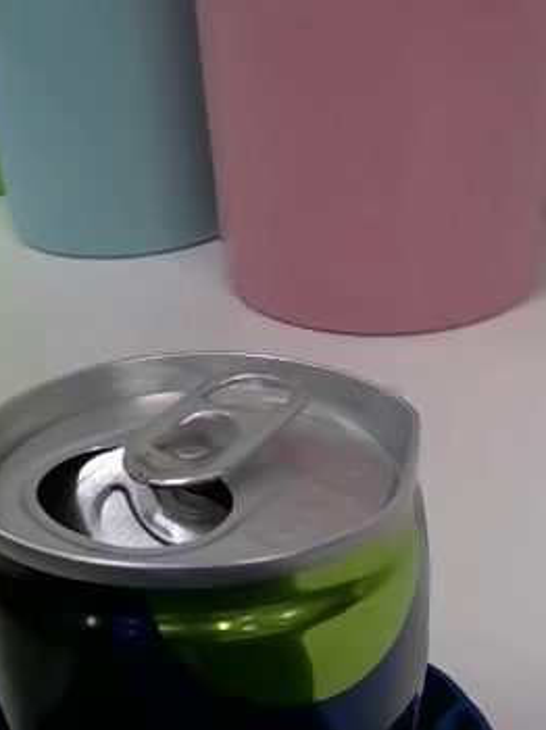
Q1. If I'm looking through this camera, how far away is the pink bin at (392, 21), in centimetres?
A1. ~29 centimetres.

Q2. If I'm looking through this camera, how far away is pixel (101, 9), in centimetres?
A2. ~38 centimetres.

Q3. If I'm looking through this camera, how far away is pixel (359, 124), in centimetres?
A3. ~31 centimetres.

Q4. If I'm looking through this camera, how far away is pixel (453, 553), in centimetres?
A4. ~24 centimetres.

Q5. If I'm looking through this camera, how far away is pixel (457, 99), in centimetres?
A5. ~30 centimetres.

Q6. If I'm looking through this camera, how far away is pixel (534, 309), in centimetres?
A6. ~37 centimetres.

